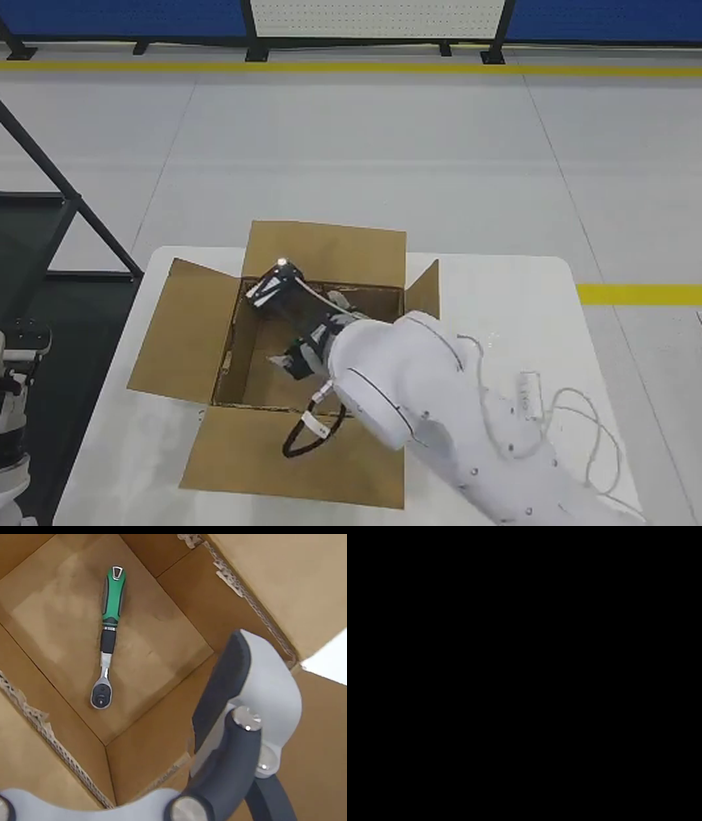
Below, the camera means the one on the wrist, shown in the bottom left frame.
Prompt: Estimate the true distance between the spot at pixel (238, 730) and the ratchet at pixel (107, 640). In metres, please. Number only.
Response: 0.300

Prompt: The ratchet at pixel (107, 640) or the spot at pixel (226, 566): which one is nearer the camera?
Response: spot at pixel (226, 566)

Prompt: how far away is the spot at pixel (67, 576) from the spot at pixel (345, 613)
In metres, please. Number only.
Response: 0.324

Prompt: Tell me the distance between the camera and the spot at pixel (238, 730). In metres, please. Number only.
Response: 0.085

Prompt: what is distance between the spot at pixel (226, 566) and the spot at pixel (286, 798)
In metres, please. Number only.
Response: 0.215

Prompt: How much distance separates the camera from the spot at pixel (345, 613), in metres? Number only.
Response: 0.286

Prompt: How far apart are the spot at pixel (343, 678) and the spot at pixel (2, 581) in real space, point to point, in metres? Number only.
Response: 0.561

